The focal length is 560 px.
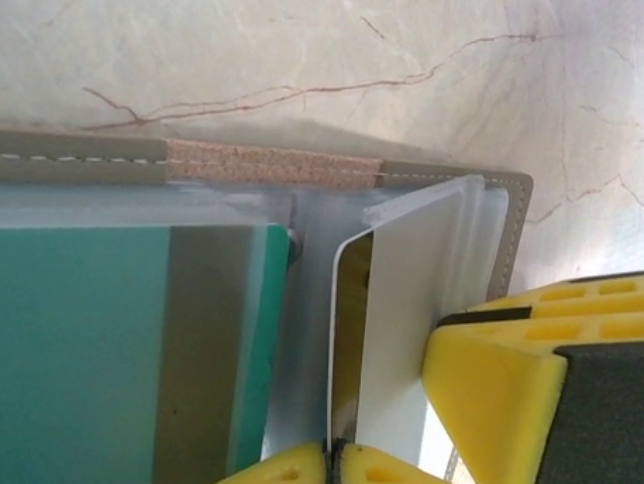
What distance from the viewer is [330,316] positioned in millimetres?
95

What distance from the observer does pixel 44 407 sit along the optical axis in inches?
2.54

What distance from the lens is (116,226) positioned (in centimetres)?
6.5

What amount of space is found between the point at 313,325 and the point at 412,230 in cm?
2.7

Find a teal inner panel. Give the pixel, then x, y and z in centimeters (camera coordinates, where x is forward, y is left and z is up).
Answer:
(28, 380), at (6.2, 3.3, -1.6)

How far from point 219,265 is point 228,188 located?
0.052ft

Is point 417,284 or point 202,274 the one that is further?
point 417,284

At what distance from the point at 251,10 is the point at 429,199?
51 mm

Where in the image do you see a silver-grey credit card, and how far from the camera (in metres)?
(337, 337), 0.099 metres

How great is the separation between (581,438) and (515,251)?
71 mm

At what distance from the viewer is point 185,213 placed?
7.4cm

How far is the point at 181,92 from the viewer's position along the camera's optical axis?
0.077 meters

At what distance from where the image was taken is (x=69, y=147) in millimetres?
69

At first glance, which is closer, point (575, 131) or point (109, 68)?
point (109, 68)

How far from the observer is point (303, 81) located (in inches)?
3.54

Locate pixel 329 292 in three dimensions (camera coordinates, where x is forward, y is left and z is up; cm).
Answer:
(9.7, -0.1, -0.9)

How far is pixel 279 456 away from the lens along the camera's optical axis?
0.271 feet

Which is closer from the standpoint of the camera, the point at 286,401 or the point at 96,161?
the point at 96,161

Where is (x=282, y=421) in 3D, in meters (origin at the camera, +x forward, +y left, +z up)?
(0.104, 0.007, -0.034)
